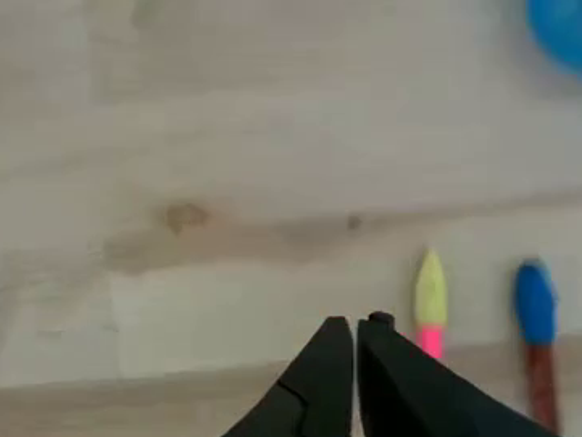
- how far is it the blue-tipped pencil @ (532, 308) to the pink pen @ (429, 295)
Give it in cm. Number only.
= 3.4
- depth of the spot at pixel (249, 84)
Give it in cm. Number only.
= 18.3
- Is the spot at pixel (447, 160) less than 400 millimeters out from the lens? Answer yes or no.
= yes
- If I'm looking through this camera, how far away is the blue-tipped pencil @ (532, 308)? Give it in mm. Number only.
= 171
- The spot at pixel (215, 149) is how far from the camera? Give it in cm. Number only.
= 18.4
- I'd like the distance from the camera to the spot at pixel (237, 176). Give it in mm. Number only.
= 183
